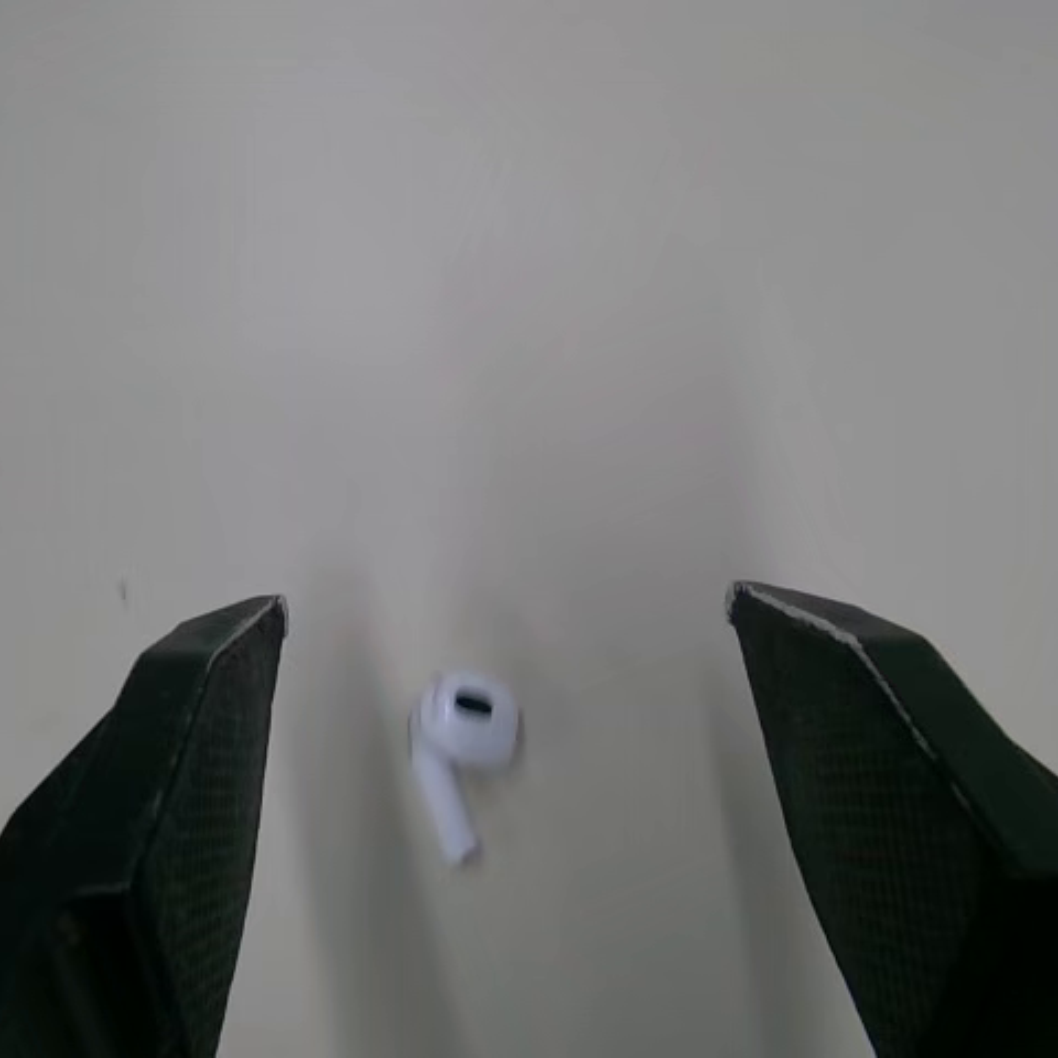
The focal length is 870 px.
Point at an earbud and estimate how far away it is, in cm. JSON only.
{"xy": [466, 715], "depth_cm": 13.6}
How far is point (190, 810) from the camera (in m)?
0.067
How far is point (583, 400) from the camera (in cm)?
14.0
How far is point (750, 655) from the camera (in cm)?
10.0
